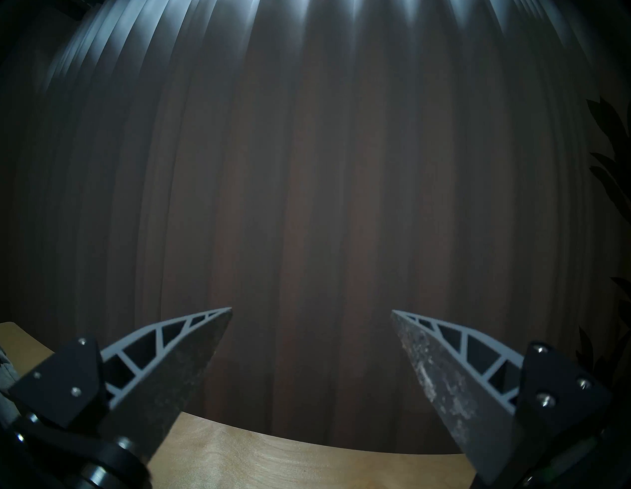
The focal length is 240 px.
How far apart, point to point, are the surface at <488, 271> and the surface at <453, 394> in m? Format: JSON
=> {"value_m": 0.816}
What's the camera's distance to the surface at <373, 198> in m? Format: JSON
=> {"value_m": 0.773}
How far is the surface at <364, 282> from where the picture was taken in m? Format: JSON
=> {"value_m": 0.774}
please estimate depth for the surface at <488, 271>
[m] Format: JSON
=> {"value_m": 0.714}
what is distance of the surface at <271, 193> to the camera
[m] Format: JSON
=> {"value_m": 0.839}
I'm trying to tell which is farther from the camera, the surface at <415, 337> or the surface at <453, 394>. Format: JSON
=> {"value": "surface at <415, 337>"}
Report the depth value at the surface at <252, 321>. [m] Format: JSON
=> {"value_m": 0.841}
